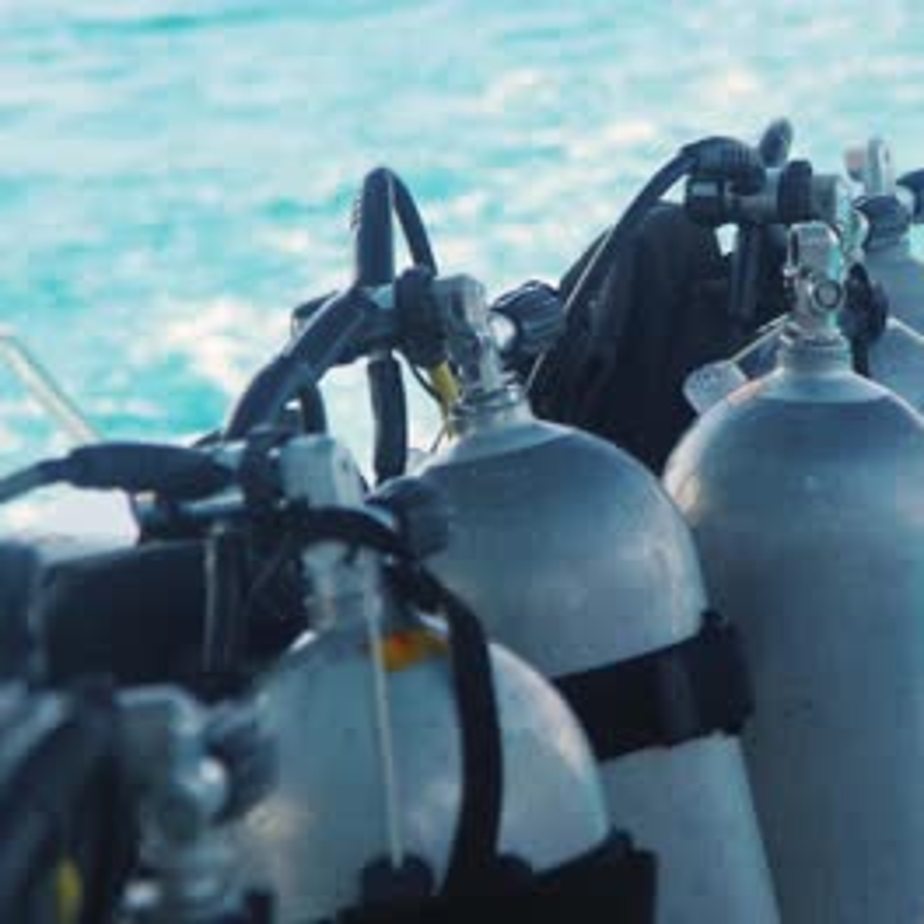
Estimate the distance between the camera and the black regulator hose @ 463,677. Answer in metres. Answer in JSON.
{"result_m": 1.78}
